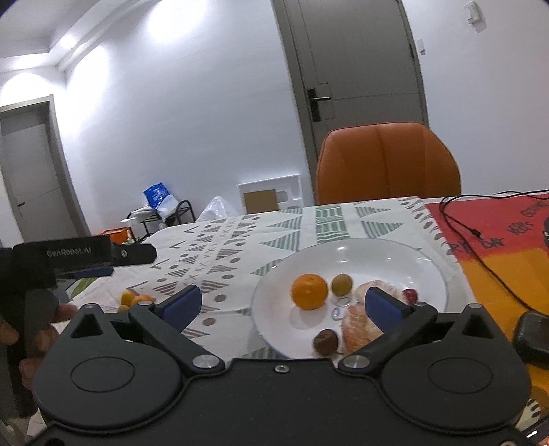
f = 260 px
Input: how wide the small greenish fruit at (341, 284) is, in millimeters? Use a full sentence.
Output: The breadth of the small greenish fruit at (341, 284) is about 26 millimeters.
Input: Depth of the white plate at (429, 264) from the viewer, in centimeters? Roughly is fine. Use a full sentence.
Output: The z-distance from the camera to the white plate at (429, 264) is 25 centimeters.
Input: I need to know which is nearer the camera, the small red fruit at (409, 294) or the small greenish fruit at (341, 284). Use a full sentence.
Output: Of the small red fruit at (409, 294) and the small greenish fruit at (341, 284), the one in front from the camera's view is the small red fruit.
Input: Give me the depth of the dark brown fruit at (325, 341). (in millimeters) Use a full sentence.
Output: The estimated depth of the dark brown fruit at (325, 341) from the camera is 210 millimeters.
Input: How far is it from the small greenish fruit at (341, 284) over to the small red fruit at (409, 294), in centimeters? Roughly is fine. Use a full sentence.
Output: The distance of the small greenish fruit at (341, 284) from the small red fruit at (409, 294) is about 8 centimeters.
